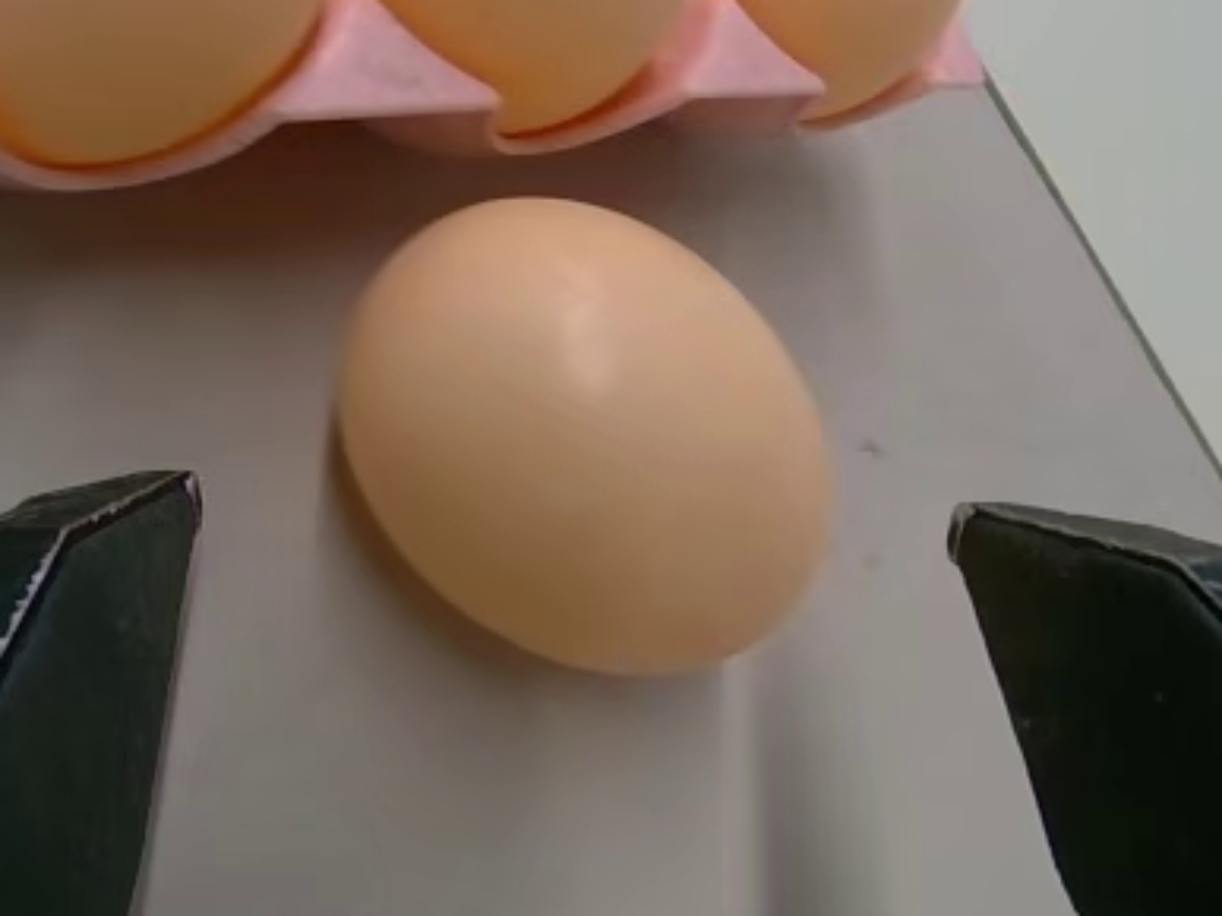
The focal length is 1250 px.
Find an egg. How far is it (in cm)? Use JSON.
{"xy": [585, 443], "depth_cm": 10.5}
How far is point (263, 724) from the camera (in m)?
0.11
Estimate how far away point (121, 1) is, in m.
0.09
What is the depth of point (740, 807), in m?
0.13
